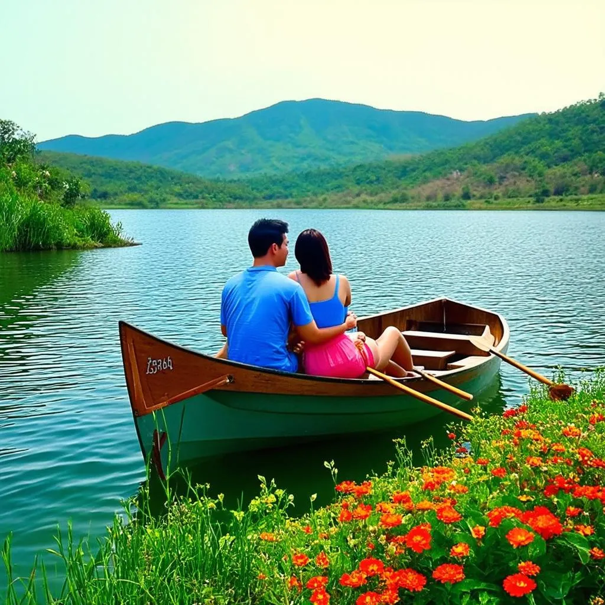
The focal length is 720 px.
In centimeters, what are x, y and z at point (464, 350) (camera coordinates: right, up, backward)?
(235, -70, -1045)

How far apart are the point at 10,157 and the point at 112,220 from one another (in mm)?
35730

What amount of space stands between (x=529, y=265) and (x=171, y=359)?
24.3 m

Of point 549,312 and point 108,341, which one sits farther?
point 549,312

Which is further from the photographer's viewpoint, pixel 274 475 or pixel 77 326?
pixel 77 326

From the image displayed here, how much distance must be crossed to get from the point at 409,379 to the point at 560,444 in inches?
147

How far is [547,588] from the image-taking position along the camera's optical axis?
118 inches

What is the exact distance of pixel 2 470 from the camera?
692cm

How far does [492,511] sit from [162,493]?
4182 millimetres

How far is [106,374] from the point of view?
1081 centimetres

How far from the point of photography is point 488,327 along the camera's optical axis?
1122 centimetres

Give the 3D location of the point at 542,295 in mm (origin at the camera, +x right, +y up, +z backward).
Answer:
(6676, 205, -20016)

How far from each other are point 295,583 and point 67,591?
79.2 inches

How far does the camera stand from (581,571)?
3059mm

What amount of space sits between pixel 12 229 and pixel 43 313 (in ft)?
44.1

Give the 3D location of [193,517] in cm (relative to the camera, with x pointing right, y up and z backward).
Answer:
(-64, -125, -420)

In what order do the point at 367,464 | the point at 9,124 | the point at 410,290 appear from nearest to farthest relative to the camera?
the point at 367,464 → the point at 410,290 → the point at 9,124

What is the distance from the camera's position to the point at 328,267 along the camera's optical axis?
680 cm

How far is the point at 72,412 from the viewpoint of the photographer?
8867 mm

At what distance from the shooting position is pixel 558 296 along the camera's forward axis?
19641 mm

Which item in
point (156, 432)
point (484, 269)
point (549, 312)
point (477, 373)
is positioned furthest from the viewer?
point (484, 269)

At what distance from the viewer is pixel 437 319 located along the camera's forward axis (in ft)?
40.6

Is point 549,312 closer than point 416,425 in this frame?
No
